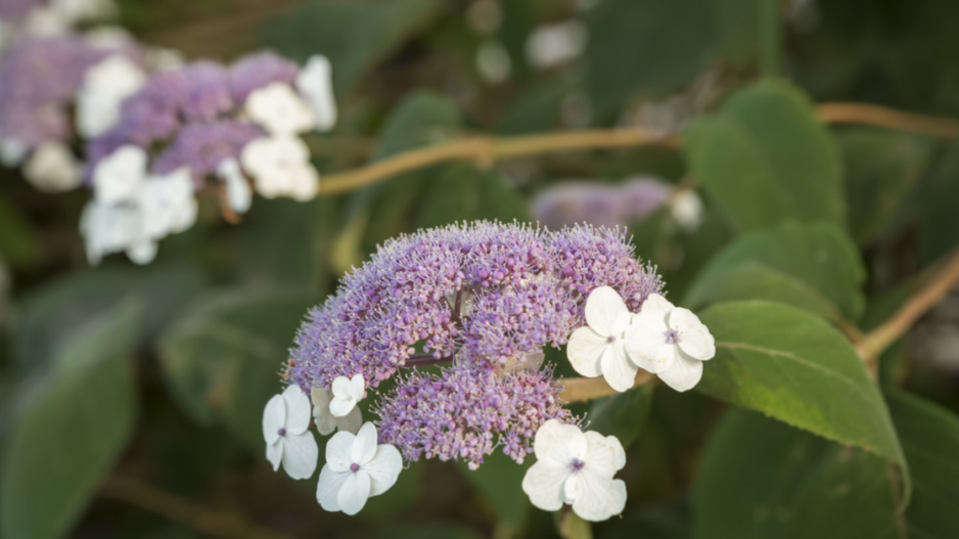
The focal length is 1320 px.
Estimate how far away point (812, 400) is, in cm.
39.3
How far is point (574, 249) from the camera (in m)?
0.370
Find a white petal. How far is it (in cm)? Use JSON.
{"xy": [599, 498], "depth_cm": 34.3}
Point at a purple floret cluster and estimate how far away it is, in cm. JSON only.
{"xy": [466, 329], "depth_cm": 36.1}
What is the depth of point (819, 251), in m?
0.526
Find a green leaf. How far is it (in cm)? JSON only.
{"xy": [796, 374], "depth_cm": 39.7}
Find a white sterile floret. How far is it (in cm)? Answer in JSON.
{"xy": [576, 472], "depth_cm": 34.2}
